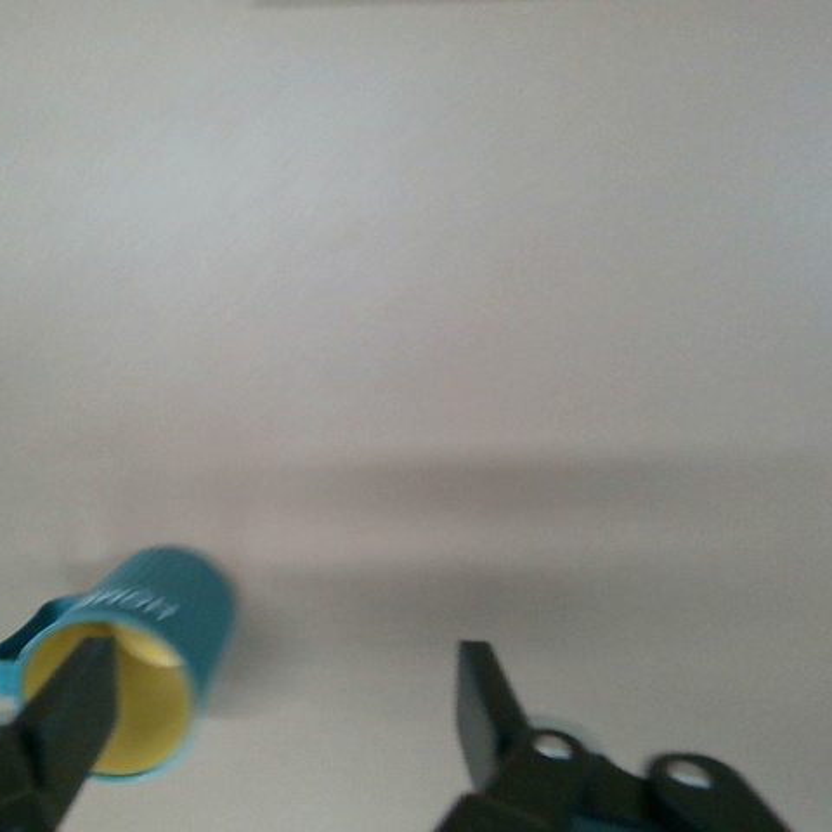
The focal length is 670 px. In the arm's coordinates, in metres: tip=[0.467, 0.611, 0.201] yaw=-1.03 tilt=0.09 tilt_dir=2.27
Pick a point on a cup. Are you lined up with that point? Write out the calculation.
Cup: pixel (162, 605)
Where the gripper would land: (347, 478)
Offset right in the picture ≈ -0.083 m
Offset up in the picture ≈ -0.047 m
Picture right, in the arm's axes = (cos(yaw), sin(yaw)) = (cos(-1.03), sin(-1.03)) = (0.515, -0.857)
Picture up, in the arm's axes = (-sin(yaw), cos(yaw)) = (0.857, 0.515)
Move = offset right × picture right + offset up × picture up = -0.083 × (0.515, -0.857) + (-0.047) × (0.857, 0.515) = (-0.083, 0.047) m
New position = tip + move = (0.467, 0.611) + (-0.083, 0.047) = (0.384, 0.658) m
Distance to move = √((-0.083)² + 0.047²) = 0.095 m
Lined up (within 0.02 m)? 0.095 ≥ 0.02, so no
